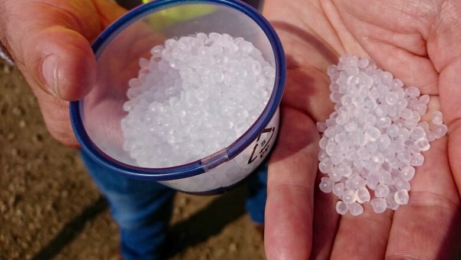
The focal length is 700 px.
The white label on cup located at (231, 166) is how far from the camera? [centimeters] 31.7 cm.
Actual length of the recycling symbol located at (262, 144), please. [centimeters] 2.1 cm.
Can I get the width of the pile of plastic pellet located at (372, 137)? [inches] 2.4 in.
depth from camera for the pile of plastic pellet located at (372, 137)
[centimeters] 33.9 cm.
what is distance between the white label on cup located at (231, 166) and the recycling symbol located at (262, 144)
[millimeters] 17 mm.
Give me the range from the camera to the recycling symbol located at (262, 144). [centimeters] 31.7 cm.
